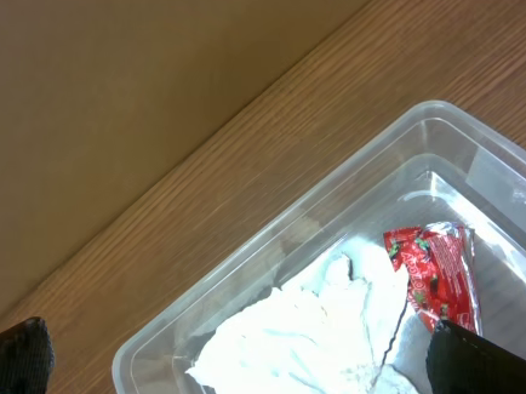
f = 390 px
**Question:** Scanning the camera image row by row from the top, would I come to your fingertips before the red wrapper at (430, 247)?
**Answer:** no

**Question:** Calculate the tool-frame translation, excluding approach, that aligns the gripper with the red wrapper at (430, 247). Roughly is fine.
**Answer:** right: 15 cm, down: 9 cm

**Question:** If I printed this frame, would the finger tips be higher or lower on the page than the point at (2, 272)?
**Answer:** lower

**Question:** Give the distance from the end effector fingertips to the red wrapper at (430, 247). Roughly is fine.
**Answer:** 26 cm

